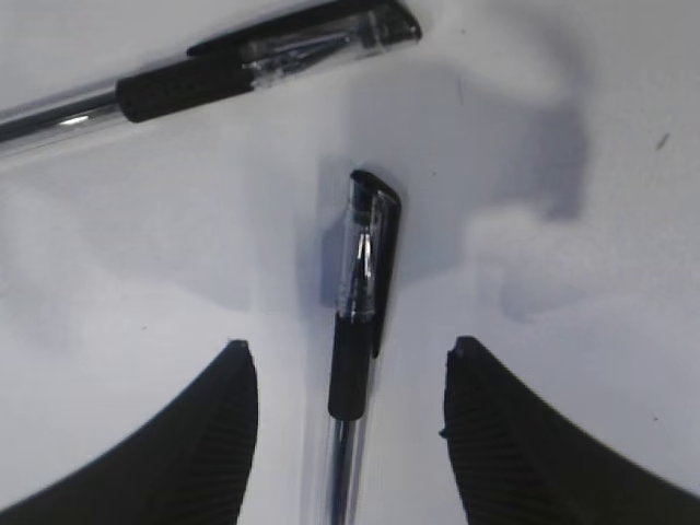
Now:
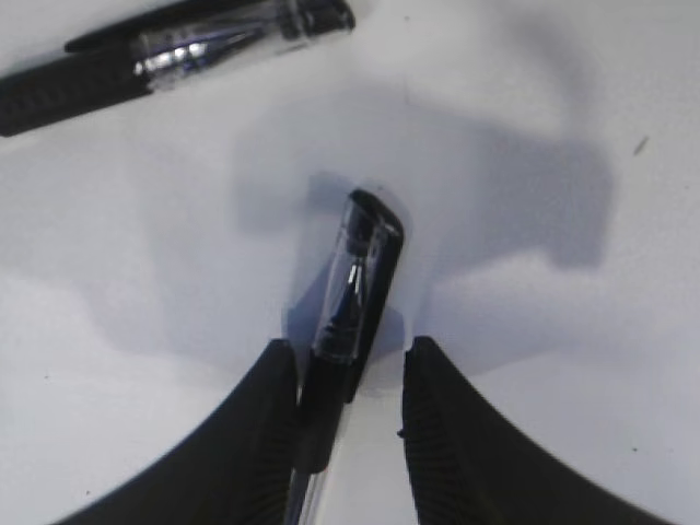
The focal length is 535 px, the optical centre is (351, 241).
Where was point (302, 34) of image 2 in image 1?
[378, 43]
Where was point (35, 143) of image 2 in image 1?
[153, 130]
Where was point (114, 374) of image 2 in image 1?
[200, 329]
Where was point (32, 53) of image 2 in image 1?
[158, 55]
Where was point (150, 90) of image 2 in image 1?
[252, 87]
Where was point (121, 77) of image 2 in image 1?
[231, 76]
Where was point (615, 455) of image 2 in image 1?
[638, 424]
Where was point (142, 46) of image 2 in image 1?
[251, 51]
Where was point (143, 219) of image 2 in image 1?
[236, 195]
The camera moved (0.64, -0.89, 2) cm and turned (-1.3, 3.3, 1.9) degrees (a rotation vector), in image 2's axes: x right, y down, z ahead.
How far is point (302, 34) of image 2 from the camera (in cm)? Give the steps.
In image 1: (378, 43)
Lens distortion: small
Corrected for the turn = (378, 43) rotated by (1.3, -3.3, -1.9) degrees = (340, 29)
Disparity in x = 340 − 302 = 38 px
Pixels from centre = 340 − 351 = -11 px
Depth = (focal length × move right − pixels from centre × move ahead) / disparity = (535 × 0.64 − (-11) × 2) / 38 = (342.4 − (-22)) / 38 = 364.4 / 38 = 9.6 cm
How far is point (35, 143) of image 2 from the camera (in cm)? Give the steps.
In image 1: (153, 130)
Lens distortion: small
Corrected for the turn = (153, 130) rotated by (1.3, -3.3, -1.9) degrees = (112, 122)
Disparity in x = 112 − 35 = 77 px
Pixels from centre = 112 − 351 = -239 px
Depth = (focal length × move right − pixels from centre × move ahead) / disparity = (535 × 0.64 − (-239) × 2) / 77 = (342.4 − (-478)) / 77 = 820.4 / 77 = 10.7 cm
